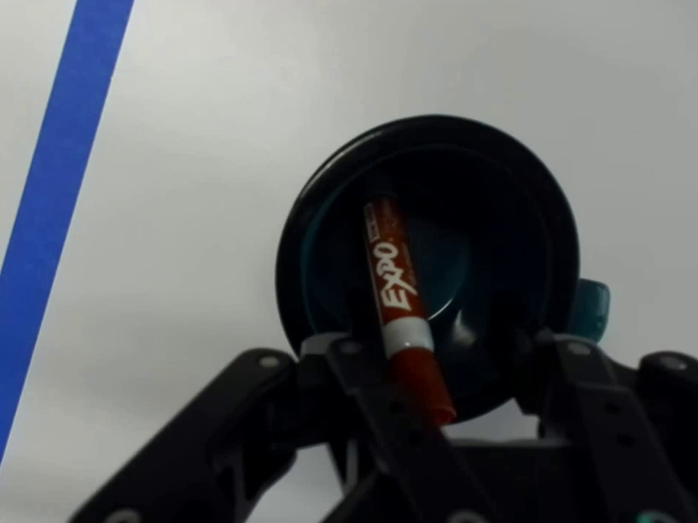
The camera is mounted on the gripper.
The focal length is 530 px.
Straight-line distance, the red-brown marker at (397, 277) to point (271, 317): 8.9 cm.
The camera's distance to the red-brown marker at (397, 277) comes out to 19.7 cm.
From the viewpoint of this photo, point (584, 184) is 27.5 cm away.
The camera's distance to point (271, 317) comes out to 26.3 cm.
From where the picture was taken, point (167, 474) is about 8.5 cm away.
